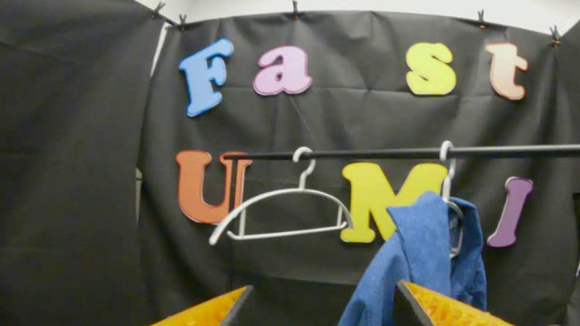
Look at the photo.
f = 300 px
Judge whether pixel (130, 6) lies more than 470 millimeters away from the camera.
yes
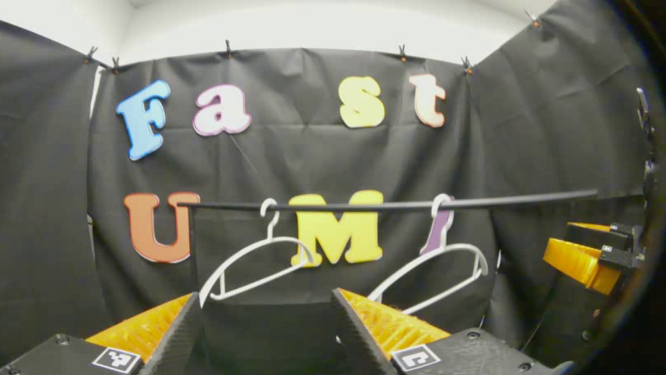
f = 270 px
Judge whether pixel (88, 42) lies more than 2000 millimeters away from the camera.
no
